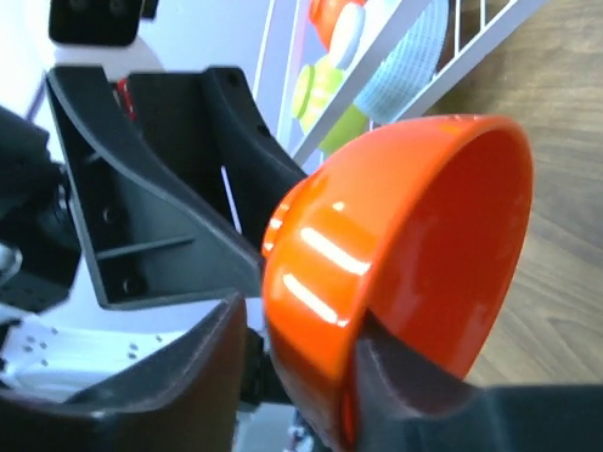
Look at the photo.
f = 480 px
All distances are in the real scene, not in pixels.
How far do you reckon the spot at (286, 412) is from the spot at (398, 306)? approximately 557 millimeters
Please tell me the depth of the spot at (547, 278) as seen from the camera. approximately 257 millimeters
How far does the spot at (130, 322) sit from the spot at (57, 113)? approximately 662 millimeters
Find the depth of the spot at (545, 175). approximately 275 millimeters
